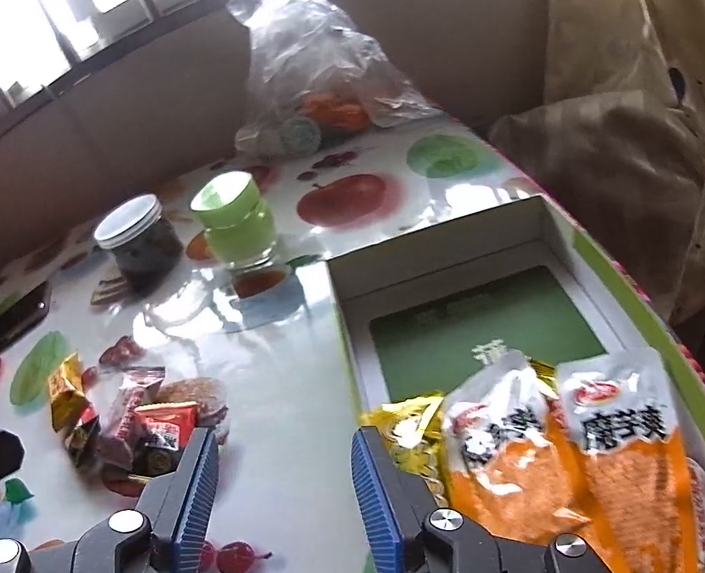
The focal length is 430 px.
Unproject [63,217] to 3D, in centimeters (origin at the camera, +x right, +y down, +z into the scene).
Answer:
(-45.1, -12.2, 55.8)

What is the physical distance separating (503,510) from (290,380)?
14.2 cm

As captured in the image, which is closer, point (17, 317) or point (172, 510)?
point (172, 510)

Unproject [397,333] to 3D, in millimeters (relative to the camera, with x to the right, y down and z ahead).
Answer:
(26, 26, 239)

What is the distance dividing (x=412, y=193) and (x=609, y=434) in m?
0.254

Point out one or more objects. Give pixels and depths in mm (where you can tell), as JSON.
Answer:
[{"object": "green-rimmed open box", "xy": [345, 342], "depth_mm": 211}, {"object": "curtain", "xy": [663, 100]}]

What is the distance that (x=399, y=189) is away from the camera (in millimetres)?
360

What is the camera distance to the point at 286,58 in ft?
1.296

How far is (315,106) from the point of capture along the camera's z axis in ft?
1.450

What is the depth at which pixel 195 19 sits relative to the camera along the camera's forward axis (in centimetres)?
46.4

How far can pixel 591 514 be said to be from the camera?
0.383 feet

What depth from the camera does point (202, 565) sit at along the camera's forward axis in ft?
0.531

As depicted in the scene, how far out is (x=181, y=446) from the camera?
20.3 centimetres

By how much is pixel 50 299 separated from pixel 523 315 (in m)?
0.474

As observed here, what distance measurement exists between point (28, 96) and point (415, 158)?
1.858 feet

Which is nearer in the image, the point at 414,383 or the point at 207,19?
the point at 414,383

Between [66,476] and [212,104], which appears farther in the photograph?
[212,104]

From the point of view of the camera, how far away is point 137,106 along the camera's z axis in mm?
509
